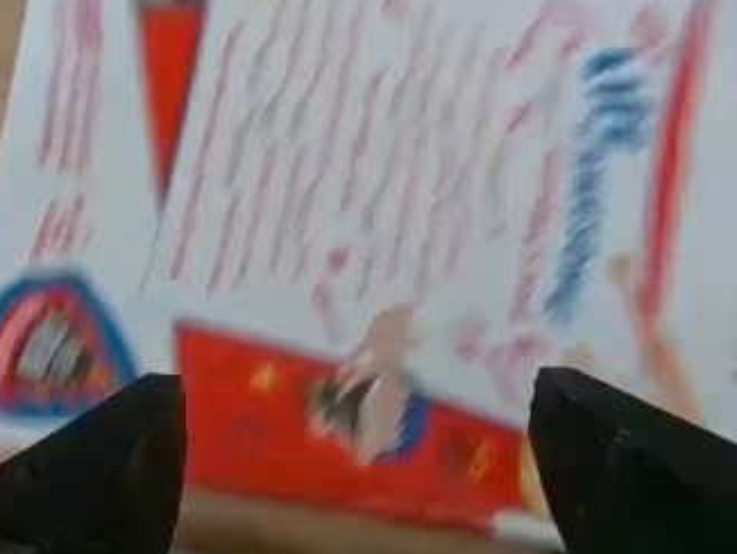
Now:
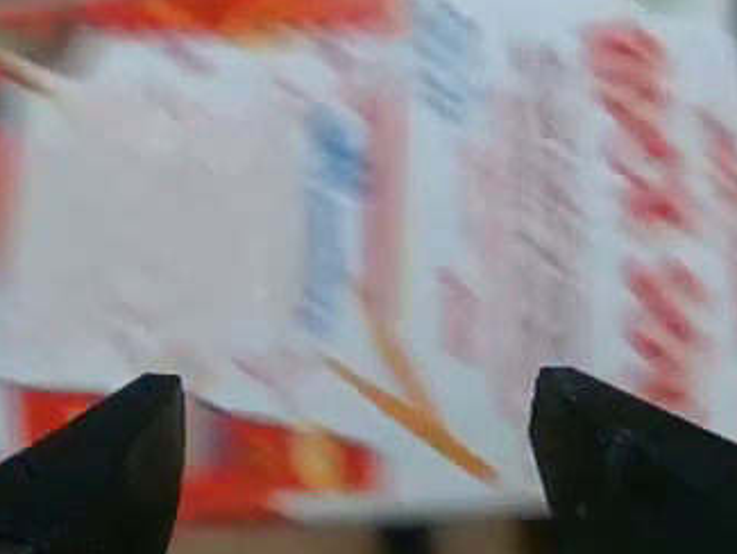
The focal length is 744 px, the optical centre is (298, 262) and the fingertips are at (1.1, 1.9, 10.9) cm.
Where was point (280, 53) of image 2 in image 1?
out of view
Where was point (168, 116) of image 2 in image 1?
[402, 26]
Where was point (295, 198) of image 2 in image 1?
[553, 143]
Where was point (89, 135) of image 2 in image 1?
[301, 34]
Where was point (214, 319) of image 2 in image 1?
[428, 277]
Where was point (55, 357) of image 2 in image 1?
[226, 293]
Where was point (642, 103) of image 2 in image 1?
out of view
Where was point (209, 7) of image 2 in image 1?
out of view
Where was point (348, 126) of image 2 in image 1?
[638, 68]
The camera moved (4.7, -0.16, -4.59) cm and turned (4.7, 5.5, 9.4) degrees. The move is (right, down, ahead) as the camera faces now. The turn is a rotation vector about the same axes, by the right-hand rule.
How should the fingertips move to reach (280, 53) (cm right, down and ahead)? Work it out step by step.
Match in image 1: out of view, so can't triangulate
Depth by eye ≈ 27.5 cm
Right of the camera = (x - centre x) · depth / focal length = (280 - 298) · 27.5 / 744 = -0.7 cm
Down from the camera = (y - centre y) · depth / focal length = (53 - 262) · 27.5 / 744 = -7.7 cm
Offset = (right, down, depth) - fingertips = (-0.7, -7.7, 27.5) - (1.1, 1.9, 10.9) = (-1.8, -9.6, 16.6) cm
Would closing now pinch that exact spot? no
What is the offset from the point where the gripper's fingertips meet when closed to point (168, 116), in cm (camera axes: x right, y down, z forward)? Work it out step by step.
Match in image 1: (402, 26)
Lens distortion: small
With the camera's turn undone = (402, 26) rotated by (-4.7, -5.5, -9.4) degrees = (295, 85)
Shift in x = 295 - 168 = 127 px
Pixels from centre = 295 - 298 = -3 px
Depth = (focal length · move right - pixels from centre · move ahead) / shift = (744 · 4.7 - (-3) · (-4.59)) / 127 = (3496.8 - 13.77) / 127 = 3483.03 / 127 = 27.4 cm
Right of the camera = (x - centre x) · depth / focal length = (168 - 298) · 27.4 / 744 = -4.8 cm
Down from the camera = (y - centre y) · depth / focal length = (116 - 262) · 27.4 / 744 = -5.4 cm
Offset = (right, down, depth) - fingertips = (-4.8, -5.4, 27.4) - (1.1, 1.9, 10.9) = (-5.9, -7.3, 16.5) cm
Would closing now pinch that exact spot? no
